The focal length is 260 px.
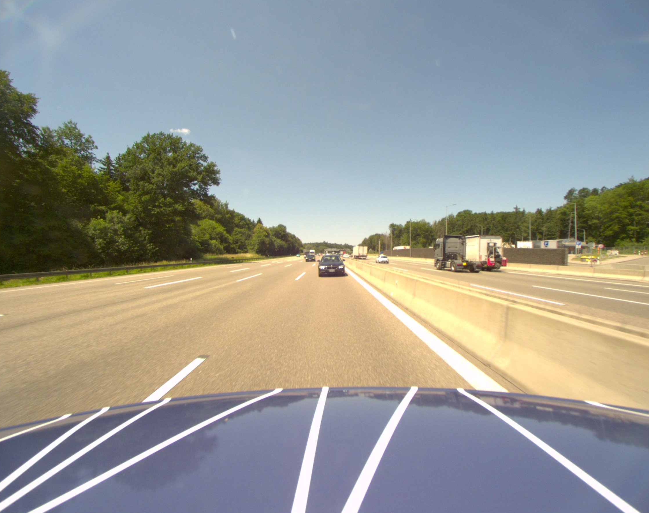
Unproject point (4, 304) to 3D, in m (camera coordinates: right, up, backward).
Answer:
(-12.61, -1.88, -10.43)

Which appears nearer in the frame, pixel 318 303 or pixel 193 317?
pixel 193 317

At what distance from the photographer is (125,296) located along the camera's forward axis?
462 inches

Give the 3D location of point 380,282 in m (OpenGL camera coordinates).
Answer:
(2.37, -1.08, -11.08)

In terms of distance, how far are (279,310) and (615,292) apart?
1749cm

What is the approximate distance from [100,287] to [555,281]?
29750 mm

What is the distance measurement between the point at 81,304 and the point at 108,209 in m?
40.1

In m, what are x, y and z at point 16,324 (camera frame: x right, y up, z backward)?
(-8.29, -1.82, -7.10)

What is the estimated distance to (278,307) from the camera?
27.1ft

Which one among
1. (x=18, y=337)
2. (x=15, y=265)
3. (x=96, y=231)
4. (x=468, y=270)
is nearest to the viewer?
(x=18, y=337)

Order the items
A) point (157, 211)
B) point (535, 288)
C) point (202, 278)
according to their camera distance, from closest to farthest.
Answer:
point (535, 288) < point (202, 278) < point (157, 211)

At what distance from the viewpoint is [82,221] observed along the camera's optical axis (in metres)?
39.9

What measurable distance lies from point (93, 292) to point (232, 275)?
357 inches

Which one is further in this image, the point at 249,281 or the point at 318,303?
the point at 249,281

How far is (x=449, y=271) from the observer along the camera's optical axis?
27.2m

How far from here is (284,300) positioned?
937 cm

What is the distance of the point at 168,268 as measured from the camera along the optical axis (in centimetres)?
3296

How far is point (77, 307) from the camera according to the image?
9349 millimetres

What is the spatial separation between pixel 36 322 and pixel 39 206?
38097 mm

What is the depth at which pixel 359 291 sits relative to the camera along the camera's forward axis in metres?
11.2

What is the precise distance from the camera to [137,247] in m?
40.4

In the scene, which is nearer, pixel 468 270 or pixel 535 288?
pixel 535 288

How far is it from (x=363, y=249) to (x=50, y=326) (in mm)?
69291
